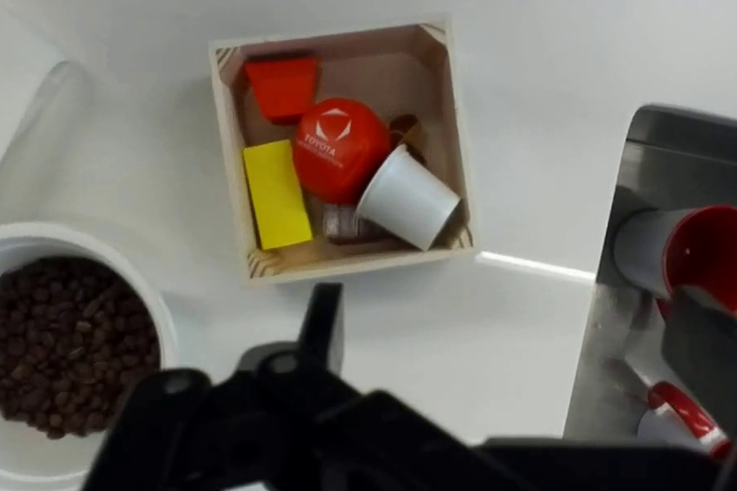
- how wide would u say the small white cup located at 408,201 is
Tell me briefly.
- I'd estimate 4.7 centimeters.
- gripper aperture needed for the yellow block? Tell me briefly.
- I'd estimate 2.9 centimeters.
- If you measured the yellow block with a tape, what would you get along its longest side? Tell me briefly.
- It's 6.0 centimeters long.
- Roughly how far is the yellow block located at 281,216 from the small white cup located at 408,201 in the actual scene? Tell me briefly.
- That's roughly 7.8 centimeters.
